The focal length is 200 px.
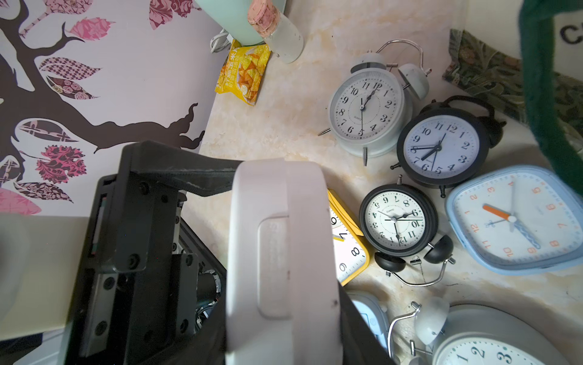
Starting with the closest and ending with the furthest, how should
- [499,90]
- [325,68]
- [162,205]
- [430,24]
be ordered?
[162,205] → [499,90] → [430,24] → [325,68]

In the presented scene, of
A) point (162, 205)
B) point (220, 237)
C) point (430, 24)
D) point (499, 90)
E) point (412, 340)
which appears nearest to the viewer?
point (162, 205)

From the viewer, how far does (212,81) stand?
645 mm

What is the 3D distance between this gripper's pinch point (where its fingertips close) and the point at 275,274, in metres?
0.025

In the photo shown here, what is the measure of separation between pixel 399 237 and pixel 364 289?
0.103 meters

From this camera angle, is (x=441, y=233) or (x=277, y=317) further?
(x=441, y=233)

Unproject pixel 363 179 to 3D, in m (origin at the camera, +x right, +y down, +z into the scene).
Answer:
(0.125, 0.006, 0.325)

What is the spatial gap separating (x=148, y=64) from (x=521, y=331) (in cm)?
77.0

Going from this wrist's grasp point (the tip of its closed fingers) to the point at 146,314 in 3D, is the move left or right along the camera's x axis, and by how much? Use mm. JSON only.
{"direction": "left", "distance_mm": 86}

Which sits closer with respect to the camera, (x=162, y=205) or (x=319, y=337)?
(x=319, y=337)

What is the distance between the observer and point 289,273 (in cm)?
7.6

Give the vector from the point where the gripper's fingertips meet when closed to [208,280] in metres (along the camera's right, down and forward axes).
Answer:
(-0.171, 0.169, 0.362)

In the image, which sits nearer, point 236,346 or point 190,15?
point 236,346

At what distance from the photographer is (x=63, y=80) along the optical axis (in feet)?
1.388

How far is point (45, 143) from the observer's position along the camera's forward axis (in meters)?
0.436

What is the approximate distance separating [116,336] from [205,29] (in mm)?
678

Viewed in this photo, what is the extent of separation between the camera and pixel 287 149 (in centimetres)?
42.1

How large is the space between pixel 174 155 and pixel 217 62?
611mm

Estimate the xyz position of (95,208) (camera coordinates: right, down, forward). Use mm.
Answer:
(-124, 20, 134)

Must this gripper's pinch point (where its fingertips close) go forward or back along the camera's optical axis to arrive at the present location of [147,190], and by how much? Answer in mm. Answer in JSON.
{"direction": "forward", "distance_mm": 36}

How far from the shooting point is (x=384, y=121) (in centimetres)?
27.1

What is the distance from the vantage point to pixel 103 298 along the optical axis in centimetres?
11.3

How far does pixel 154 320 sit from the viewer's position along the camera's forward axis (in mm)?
130

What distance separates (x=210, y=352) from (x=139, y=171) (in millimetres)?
101

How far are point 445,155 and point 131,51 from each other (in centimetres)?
65.7

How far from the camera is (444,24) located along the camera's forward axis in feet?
0.935

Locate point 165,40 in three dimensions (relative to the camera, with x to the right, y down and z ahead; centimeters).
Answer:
(-30.5, -32.3, 52.6)
